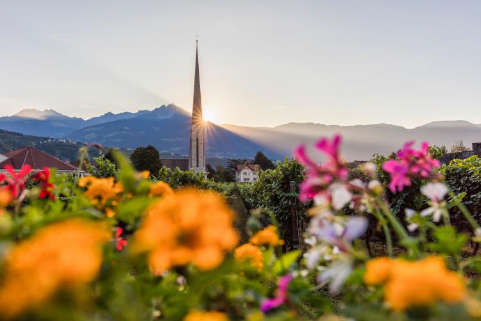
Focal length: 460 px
I need the width of the orange flower located at x=186, y=231. Answer in a sentence.
The orange flower located at x=186, y=231 has a width of 2.2 in.
Is the breadth of the pink flower located at x=322, y=170 smaller than 2.4 in? Write 1 for yes and 0 for no.
1
Compute the depth of the pink flower located at x=322, y=170 in camera coordinates. Answer in a sentence.
The estimated depth of the pink flower located at x=322, y=170 from the camera is 9.9 in.
Please tell me the depth of the orange flower located at x=186, y=231 as seen from the camera. Answer in a sentence.
The distance from the camera to the orange flower located at x=186, y=231 comes out to 9.7 in.
